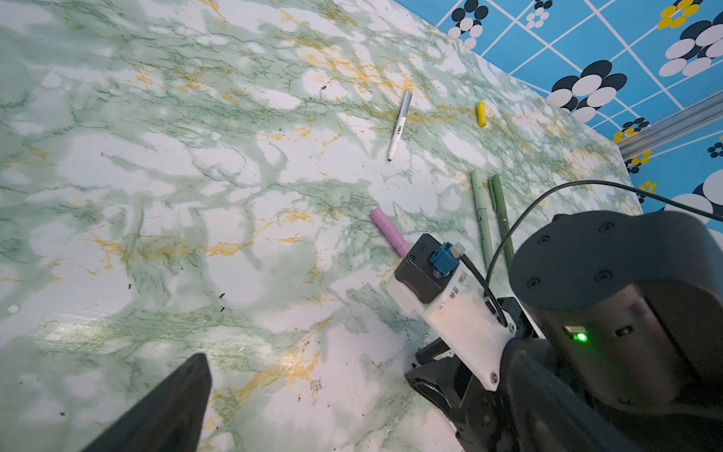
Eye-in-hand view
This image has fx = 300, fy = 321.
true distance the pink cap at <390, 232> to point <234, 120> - 189 mm.
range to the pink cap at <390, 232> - 326 mm.
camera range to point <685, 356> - 122 mm.
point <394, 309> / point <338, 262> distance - 72 mm.
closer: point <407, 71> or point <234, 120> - Point <234, 120>.
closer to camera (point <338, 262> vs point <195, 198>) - Point <195, 198>.
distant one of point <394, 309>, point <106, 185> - Point <394, 309>.
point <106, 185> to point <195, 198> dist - 60 mm.
